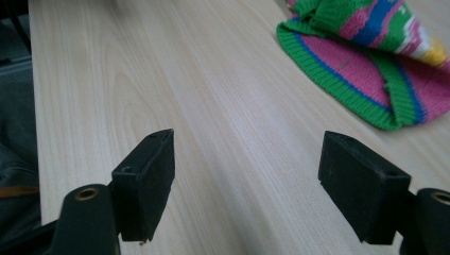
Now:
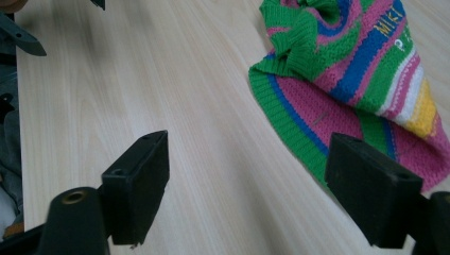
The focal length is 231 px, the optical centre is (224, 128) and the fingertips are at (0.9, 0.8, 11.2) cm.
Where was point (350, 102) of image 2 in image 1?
[375, 41]
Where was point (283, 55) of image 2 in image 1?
[307, 17]
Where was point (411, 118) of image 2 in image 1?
[429, 48]
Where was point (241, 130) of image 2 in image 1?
[274, 73]
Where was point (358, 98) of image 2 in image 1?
[383, 35]
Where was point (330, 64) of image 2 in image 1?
[359, 6]
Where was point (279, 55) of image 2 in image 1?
[303, 16]
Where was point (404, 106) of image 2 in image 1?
[422, 40]
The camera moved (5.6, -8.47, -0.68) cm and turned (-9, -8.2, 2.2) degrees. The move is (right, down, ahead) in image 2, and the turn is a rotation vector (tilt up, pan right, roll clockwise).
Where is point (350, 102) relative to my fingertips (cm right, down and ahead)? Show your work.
Same point in image 1: (375, 41)
Lens distortion: small
Without the rotation = (375, 41) rotated by (9, 8.2, -2.2) degrees = (439, -25)
Shift in y = -25 − 102 = -127 px
Pixels from centre = -25 − 128 = -153 px
Depth = (focal length × move down − pixels from centre × move ahead) ÷ shift = (231 × (-8.47) − (-153) × (-0.68)) ÷ (-127) = (-1956.57 − 104.04) ÷ (-127) = -2060.61 ÷ (-127) = 16.2 cm
Right of the camera ≈ 9.0 cm
Down from the camera ≈ -1.8 cm
Offset = (right, down, depth) − fingertips = (9.0, -1.8, 16.2) − (0.9, 0.8, 11.2) = (8.1, -2.6, 5.0) cm
Between the fingers? no
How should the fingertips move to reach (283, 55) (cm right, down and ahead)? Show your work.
Same point in image 1: (307, 17)
Lens distortion: small
Without the rotation = (307, 17) rotated by (9, 8.2, -2.2) degrees = (352, -46)
Shift in y = -46 − 55 = -101 px
Pixels from centre = -46 − 128 = -174 px
Depth = (focal length × move down − pixels from centre × move ahead) ÷ shift = (231 × (-8.47) − (-174) × (-0.68)) ÷ (-101) = (-1956.57 − 118.32) ÷ (-101) = -2074.89 ÷ (-101) = 20.5 cm
Right of the camera = (x − centre x) × depth ÷ focal length = (283 − 224) × 20.5 ÷ 231 = 5.2 cm
Down from the camera = (y − centre y) × depth ÷ focal length = (55 − 128) × 20.5 ÷ 231 = -6.5 cm
Offset = (right, down, depth) − fingertips = (5.2, -6.5, 20.5) − (0.9, 0.8, 11.2) = (4.3, -7.3, 9.3) cm
Between the fingers? no
